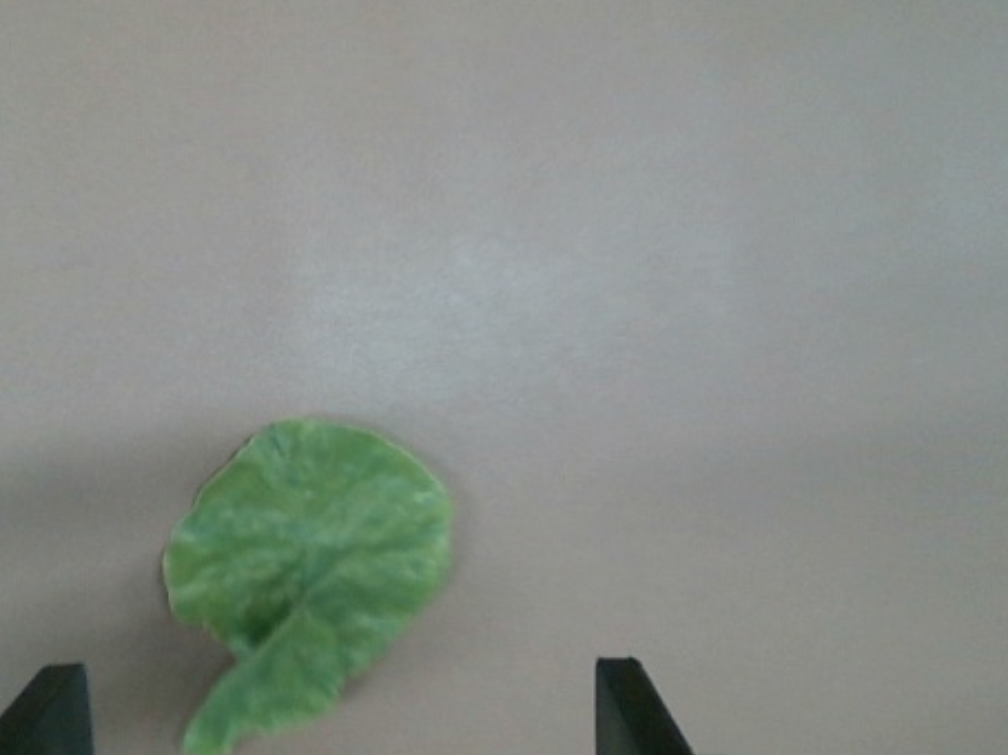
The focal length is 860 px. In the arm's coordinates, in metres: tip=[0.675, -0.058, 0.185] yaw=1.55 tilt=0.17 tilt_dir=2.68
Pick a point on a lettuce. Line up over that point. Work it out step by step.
Lettuce: pixel (309, 587)
Spot straight below the gripper: (337, 523)
Error right in the image ≈ -0.012 m
Error up in the image ≈ -0.026 m
Image right, in the arm's axes = (cos(yaw), sin(yaw)) = (cos(1.55), sin(1.55)) = (0.021, 1.000)
Image up, in the arm's axes = (-sin(yaw), cos(yaw)) = (-1.000, 0.021)
Move = error right * image right + error up * image up = -0.012 * (0.021, 1.000) + (-0.026) * (-1.000, 0.021) = (0.026, -0.013) m
Goal = tip + move = (0.675, -0.058) + (0.026, -0.013) = (0.701, -0.071) m
Distance to move = sqrt(0.026^2 + (-0.013)^2) = 0.029 m
Lined up to begin with (within 0.02 m)? 0.029 >= 0.02, so no
